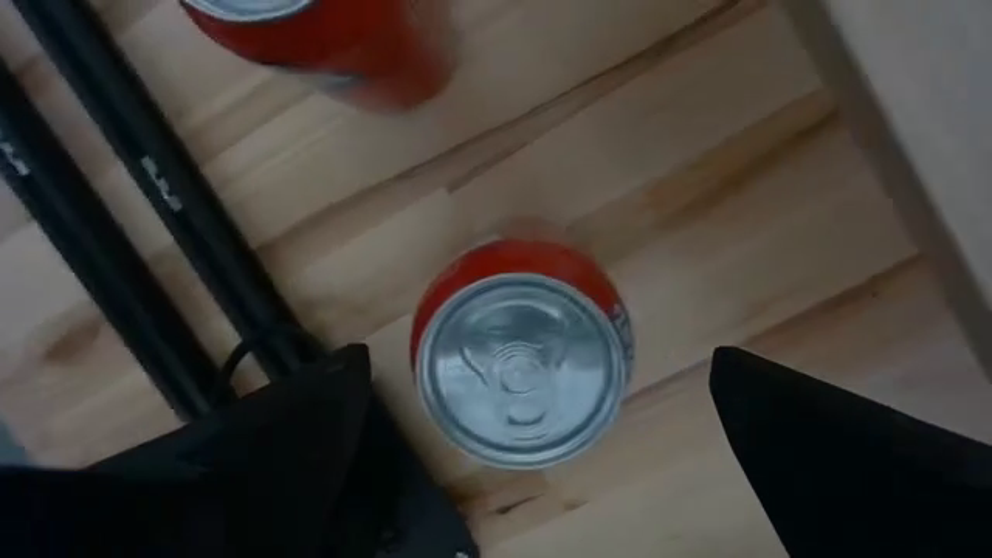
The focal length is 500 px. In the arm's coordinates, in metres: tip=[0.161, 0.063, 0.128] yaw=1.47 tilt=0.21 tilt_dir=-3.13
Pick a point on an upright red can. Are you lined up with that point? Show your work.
Upright red can: at (520, 369)
Going straight down, the gripper lands at: (539, 340)
Gap right in the picture ≈ -0.005 m
Gap up in the picture ≈ -0.008 m
Picture right, in the arm's axes = (cos(yaw), sin(yaw)) = (cos(1.47), sin(1.47)) = (0.101, 0.995)
Picture up, in the arm's axes = (-sin(yaw), cos(yaw)) = (-0.995, 0.101)
Move = gap right × picture right + gap up × picture up = -0.005 × (0.101, 0.995) + (-0.008) × (-0.995, 0.101) = (0.007, -0.006) m
Goal = tip + move = (0.161, 0.063) + (0.007, -0.006) = (0.168, 0.057) m
Distance to move = √(0.007² + (-0.006)²) = 0.009 m
Lined up (within 0.02 m)? 0.009 < 0.02, so yes
